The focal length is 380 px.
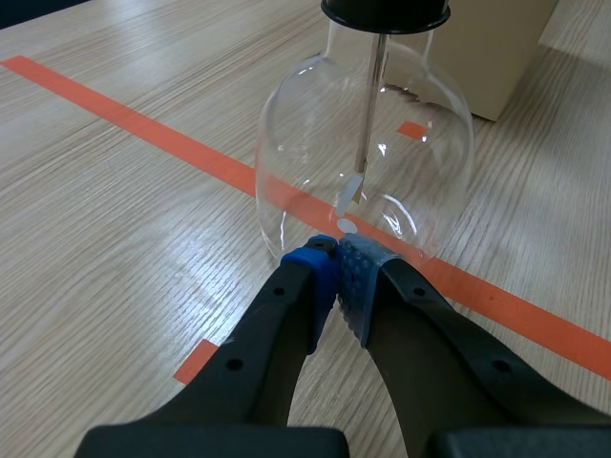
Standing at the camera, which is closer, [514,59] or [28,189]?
[28,189]

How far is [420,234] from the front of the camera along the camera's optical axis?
207mm

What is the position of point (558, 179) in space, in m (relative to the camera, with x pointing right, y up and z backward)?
(0.163, 0.037, -0.243)

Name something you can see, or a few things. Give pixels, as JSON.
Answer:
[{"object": "foil leaf", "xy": [350, 191]}]

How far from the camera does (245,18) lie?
38.2cm

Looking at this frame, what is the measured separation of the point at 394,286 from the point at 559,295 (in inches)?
5.62

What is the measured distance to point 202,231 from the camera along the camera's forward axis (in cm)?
20.4

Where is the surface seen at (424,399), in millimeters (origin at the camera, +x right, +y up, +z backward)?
(25, -36, -82)

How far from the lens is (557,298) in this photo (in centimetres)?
18.5

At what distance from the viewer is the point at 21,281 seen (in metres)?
0.180

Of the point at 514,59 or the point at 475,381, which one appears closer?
the point at 475,381

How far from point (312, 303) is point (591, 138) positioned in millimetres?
281

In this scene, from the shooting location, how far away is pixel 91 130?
0.842 feet

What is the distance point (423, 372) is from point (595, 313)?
0.497 ft

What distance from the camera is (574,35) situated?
0.389 meters

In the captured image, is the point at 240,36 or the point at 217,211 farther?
the point at 240,36

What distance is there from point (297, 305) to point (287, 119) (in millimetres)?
80

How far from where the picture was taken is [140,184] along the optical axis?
0.738ft
